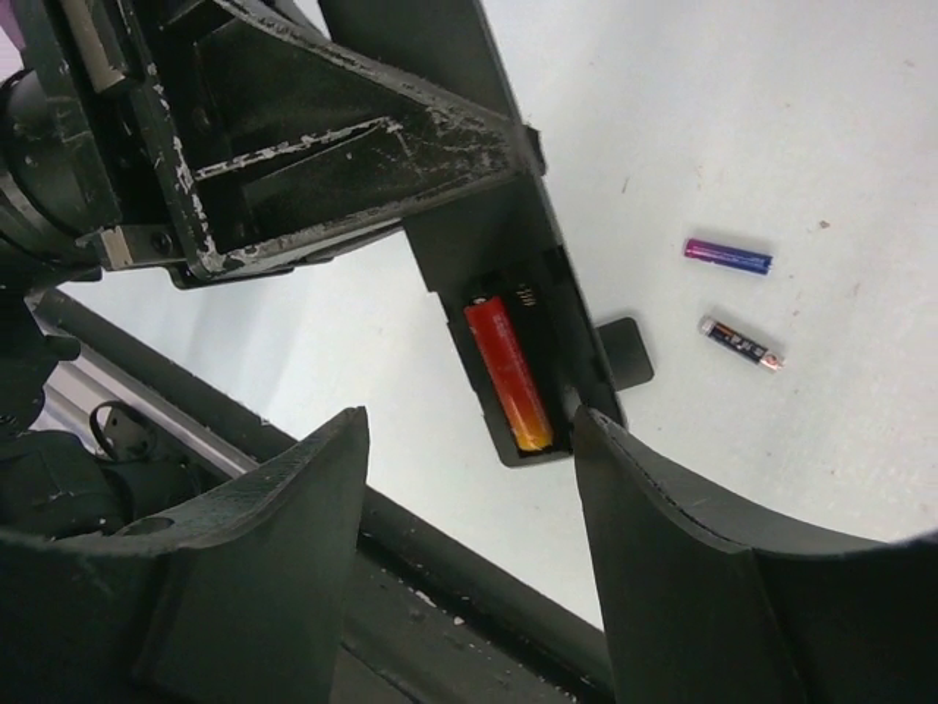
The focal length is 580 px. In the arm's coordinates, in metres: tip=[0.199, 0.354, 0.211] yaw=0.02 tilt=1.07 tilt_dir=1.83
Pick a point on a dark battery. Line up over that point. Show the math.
Dark battery: at (718, 330)
Going straight down, the gripper lands at: (480, 420)
Offset right in the image ~ 0.059 m
Offset up in the image ~ 0.048 m
Image right, in the arm's axes = (cos(yaw), sin(yaw)) = (cos(0.02), sin(0.02)) = (1.000, 0.020)
Image up, in the arm's axes = (-sin(yaw), cos(yaw)) = (-0.020, 1.000)
Move = offset right * image right + offset up * image up = 0.059 * (1.000, 0.020) + 0.048 * (-0.020, 1.000) = (0.058, 0.049) m
Target = tip + move = (0.199, 0.354) + (0.058, 0.049) = (0.257, 0.403) m
Distance to move = sqrt(0.058**2 + 0.049**2) = 0.076 m
Lined up already (within 0.02 m)? 0.076 >= 0.02, so no
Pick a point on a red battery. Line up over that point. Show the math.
Red battery: at (490, 323)
Going straight down, the gripper lands at: (480, 420)
Offset right in the image ~ 0.008 m
Offset up in the image ~ 0.024 m
Image right, in the arm's axes = (cos(yaw), sin(yaw)) = (cos(0.02), sin(0.02)) = (1.000, 0.020)
Image up, in the arm's axes = (-sin(yaw), cos(yaw)) = (-0.020, 1.000)
Move = offset right * image right + offset up * image up = 0.008 * (1.000, 0.020) + 0.024 * (-0.020, 1.000) = (0.008, 0.024) m
Target = tip + move = (0.199, 0.354) + (0.008, 0.024) = (0.207, 0.378) m
Distance to move = sqrt(0.008**2 + 0.024**2) = 0.025 m
Lined up already (within 0.02 m)? 0.025 >= 0.02, so no
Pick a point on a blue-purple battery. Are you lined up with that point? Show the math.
Blue-purple battery: at (701, 250)
Going straight down, the gripper lands at: (480, 420)
Offset right in the image ~ 0.053 m
Offset up in the image ~ 0.091 m
Image right, in the arm's axes = (cos(yaw), sin(yaw)) = (cos(0.02), sin(0.02)) = (1.000, 0.020)
Image up, in the arm's axes = (-sin(yaw), cos(yaw)) = (-0.020, 1.000)
Move = offset right * image right + offset up * image up = 0.053 * (1.000, 0.020) + 0.091 * (-0.020, 1.000) = (0.051, 0.092) m
Target = tip + move = (0.199, 0.354) + (0.051, 0.092) = (0.250, 0.446) m
Distance to move = sqrt(0.051**2 + 0.092**2) = 0.105 m
Lined up (within 0.02 m)? 0.105 >= 0.02, so no
